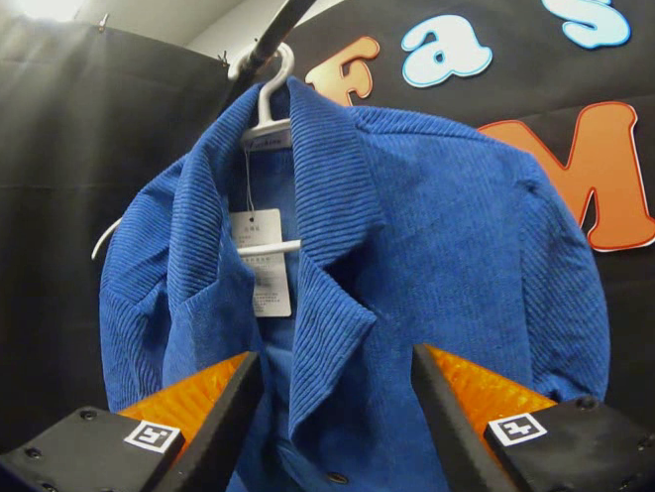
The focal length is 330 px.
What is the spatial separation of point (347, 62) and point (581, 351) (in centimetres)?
95.8

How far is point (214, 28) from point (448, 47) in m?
2.268

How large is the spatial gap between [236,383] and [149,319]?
125 mm

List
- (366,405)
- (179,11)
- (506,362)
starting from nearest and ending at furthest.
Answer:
1. (506,362)
2. (366,405)
3. (179,11)

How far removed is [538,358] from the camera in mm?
159

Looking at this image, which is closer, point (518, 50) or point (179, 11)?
point (518, 50)

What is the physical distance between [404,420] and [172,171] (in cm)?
28.5

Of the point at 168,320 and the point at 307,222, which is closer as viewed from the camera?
the point at 307,222

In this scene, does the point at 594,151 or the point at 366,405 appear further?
the point at 594,151

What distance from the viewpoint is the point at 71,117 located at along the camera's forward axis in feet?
2.242

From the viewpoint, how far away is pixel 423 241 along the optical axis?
0.594ft

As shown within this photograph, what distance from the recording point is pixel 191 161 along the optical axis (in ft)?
0.657

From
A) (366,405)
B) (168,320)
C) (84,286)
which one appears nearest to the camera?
(366,405)

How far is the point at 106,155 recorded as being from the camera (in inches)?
30.78

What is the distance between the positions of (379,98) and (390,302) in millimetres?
737

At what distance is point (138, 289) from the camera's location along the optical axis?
0.206 meters

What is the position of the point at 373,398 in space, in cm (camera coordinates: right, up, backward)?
(2.8, -11.1, -17.9)

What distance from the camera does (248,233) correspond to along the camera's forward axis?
23.6 cm

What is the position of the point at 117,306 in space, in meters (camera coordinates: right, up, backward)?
(-0.158, -0.056, -0.198)

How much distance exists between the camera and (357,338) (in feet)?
0.499

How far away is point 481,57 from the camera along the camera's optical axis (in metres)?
0.538

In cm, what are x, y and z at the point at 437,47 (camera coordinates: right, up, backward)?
(27.8, 55.4, -60.6)

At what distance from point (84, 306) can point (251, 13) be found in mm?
2188
